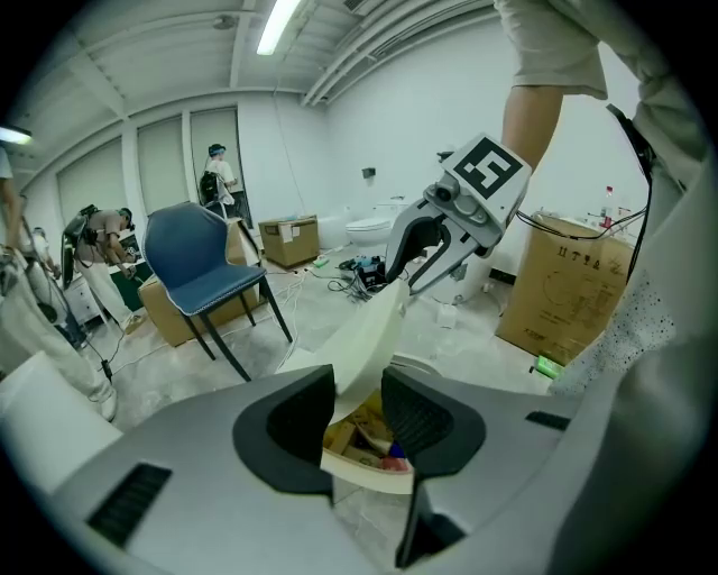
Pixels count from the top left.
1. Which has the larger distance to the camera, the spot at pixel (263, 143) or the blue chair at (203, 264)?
the spot at pixel (263, 143)
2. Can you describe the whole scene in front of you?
I'm in a bright room with white walls, a pale floor and pipes along the ceiling, where several people are standing or working. Two grippers hold a pale, thin object above an open container with assorted items inside. A blue chair, cardboard boxes, a white toilet and some cables are further back.
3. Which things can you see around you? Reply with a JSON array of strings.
["blue chair", "cardboard boxes", "toilet", "people", "grippers", "square black-and-white marker", "open container with items inside", "bottle with a red cap", "cables", "ceiling light"]
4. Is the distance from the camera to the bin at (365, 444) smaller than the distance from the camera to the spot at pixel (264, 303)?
yes
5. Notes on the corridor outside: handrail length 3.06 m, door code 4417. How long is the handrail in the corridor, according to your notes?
3.06 m
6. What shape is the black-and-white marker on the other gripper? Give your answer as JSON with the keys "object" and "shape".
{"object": "black-and-white marker", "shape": "square"}
